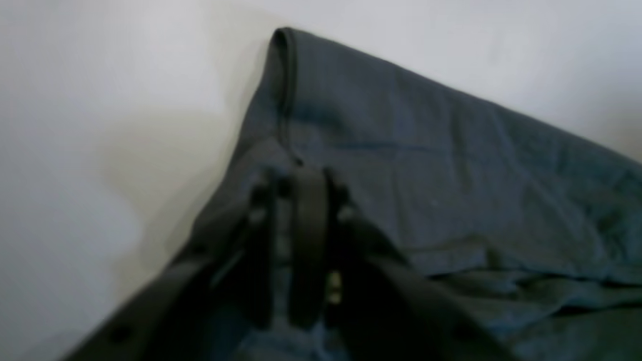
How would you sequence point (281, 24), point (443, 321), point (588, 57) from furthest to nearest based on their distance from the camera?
point (588, 57), point (281, 24), point (443, 321)

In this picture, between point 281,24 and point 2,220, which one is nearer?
point 2,220

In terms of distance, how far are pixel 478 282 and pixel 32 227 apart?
23.2cm

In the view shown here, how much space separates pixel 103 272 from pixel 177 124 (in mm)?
82

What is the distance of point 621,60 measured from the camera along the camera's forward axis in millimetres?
341

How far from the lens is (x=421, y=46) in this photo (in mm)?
264

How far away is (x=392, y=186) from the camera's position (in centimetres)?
21.7

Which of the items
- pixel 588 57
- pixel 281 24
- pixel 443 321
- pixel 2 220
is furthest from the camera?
pixel 588 57

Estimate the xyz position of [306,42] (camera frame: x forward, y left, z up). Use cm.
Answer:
(21.9, 0.9, 7.5)

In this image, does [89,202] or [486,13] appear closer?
[89,202]

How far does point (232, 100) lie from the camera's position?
8.31 inches

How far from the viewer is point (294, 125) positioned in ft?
0.695

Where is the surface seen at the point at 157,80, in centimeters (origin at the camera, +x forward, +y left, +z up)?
(19.9, 8.4, 5.1)

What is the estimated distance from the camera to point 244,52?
0.217 metres

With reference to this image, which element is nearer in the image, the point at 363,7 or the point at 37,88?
the point at 37,88

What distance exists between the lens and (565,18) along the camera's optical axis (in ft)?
1.048

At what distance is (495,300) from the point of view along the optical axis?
0.728 feet

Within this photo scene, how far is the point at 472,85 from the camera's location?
277mm

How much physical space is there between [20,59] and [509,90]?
0.970 ft

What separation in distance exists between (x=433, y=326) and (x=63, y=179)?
0.181 meters

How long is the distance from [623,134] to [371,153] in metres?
0.240

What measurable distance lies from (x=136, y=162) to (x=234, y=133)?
5.2cm

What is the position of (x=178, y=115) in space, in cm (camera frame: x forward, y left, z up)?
(20.0, 7.4, 3.3)
